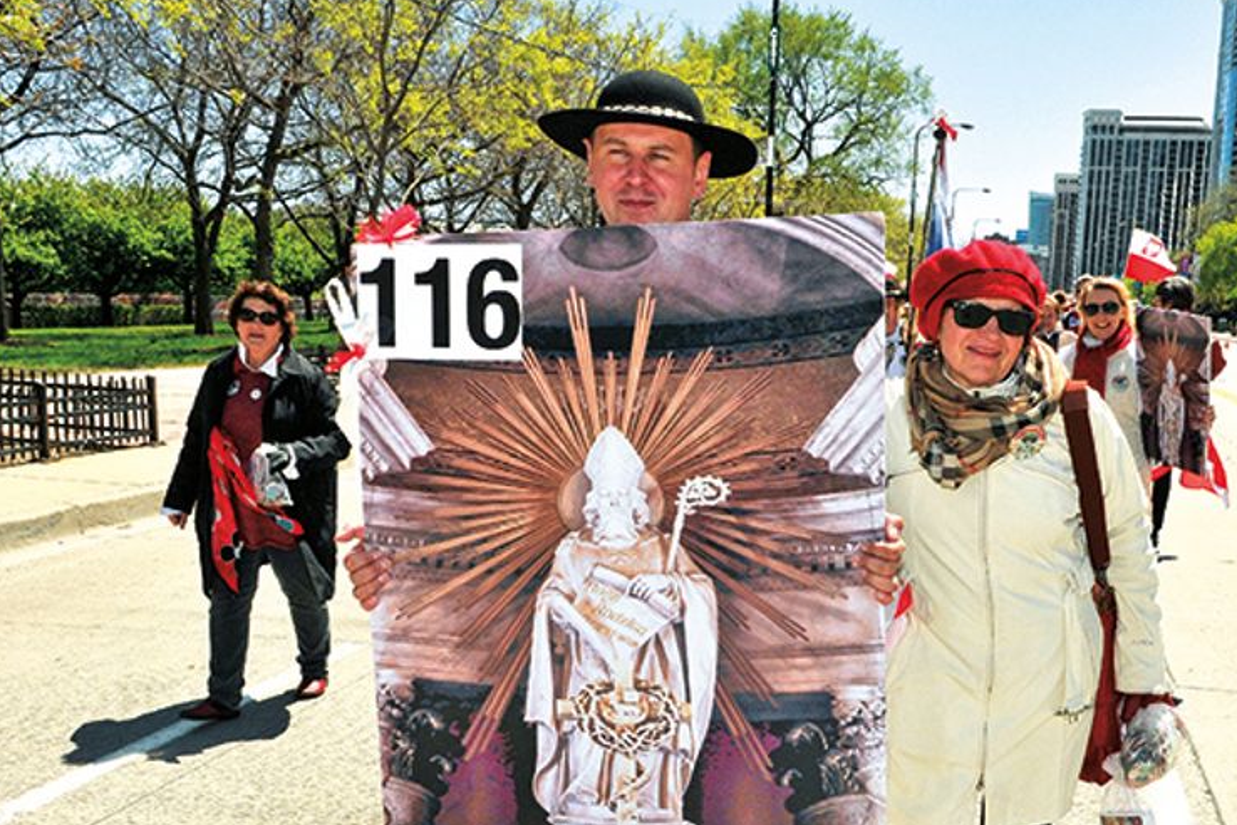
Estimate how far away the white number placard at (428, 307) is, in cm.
285.7
